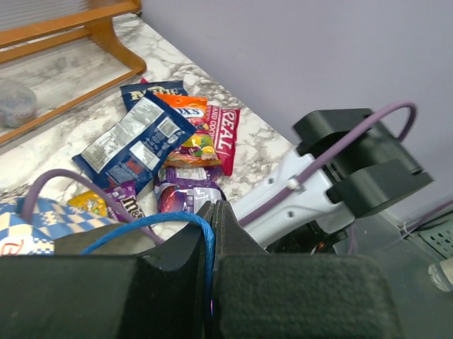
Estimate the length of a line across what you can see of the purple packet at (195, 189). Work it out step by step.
Real size ≈ 12.9 cm
Opposite edges: (154, 189), (221, 190)
Size in pixels = √((221 − 154)² + (190 − 189)²) = 67 px
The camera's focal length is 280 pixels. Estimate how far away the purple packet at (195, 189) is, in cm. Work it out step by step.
Distance from the camera = focal length × real size ÷ size in pixels = 280 × 12.9 ÷ 67 = 53.9 cm
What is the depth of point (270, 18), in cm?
68.9
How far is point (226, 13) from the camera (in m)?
0.744
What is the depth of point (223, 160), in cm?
59.1
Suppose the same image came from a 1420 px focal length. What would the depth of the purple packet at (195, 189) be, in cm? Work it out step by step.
Distance from the camera = focal length × real size ÷ size in pixels = 1420 × 12.9 ÷ 67 = 273.4 cm
